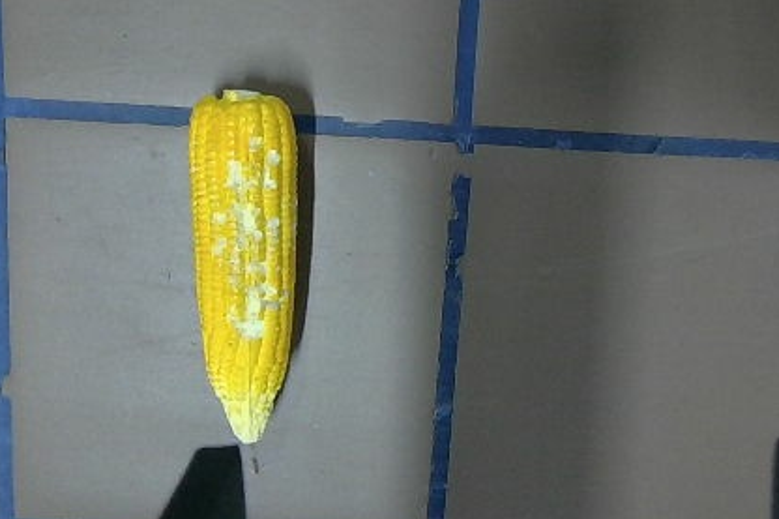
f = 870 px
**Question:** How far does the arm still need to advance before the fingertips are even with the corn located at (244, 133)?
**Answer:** 24.5 centimeters forward.

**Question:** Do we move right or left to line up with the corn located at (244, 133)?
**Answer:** I'd say left.

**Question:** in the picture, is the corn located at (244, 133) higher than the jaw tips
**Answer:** Yes.

